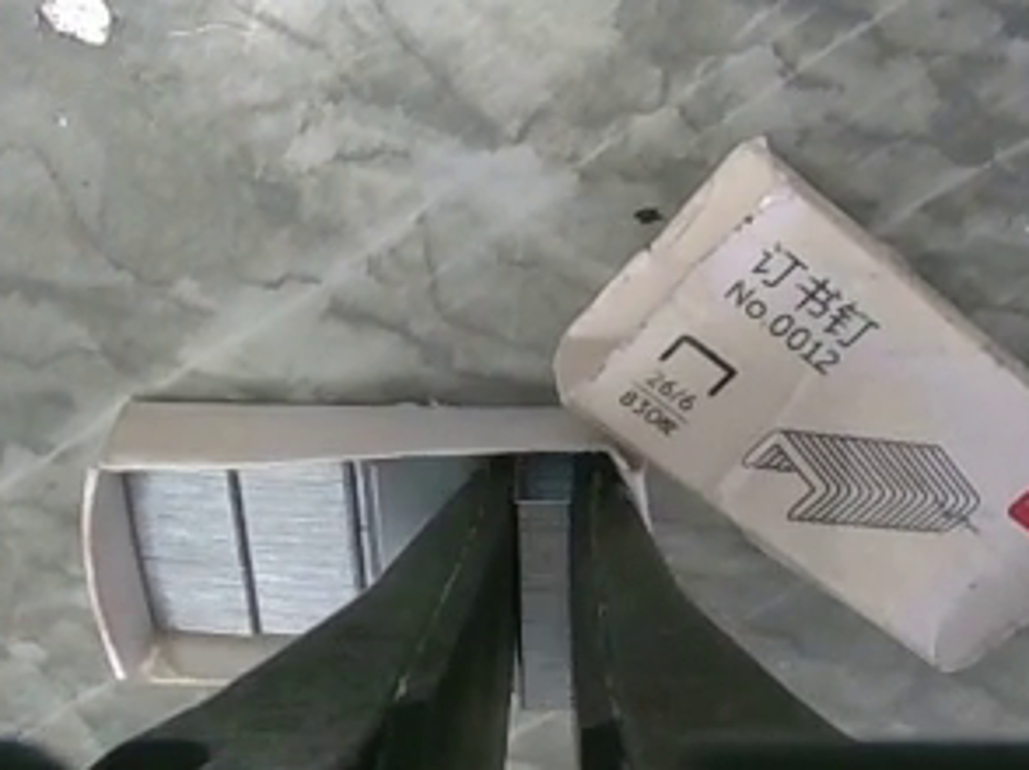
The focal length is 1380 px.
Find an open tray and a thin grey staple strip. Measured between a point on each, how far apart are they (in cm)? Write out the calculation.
Open tray: at (236, 547), depth ≈ 15.5 cm
Thin grey staple strip: at (544, 614), depth ≈ 14.8 cm
Difference in the image plane ≈ 3.5 cm
Depth difference = 15.5 - 14.8 = 0.7 cm
Total distance = sqrt(difference in the image plane^2 + depth difference^2) = sqrt(3.5^2 + 0.7^2) = 3.6 cm
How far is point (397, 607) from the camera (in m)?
0.105
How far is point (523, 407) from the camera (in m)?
0.153
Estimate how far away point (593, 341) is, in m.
0.140
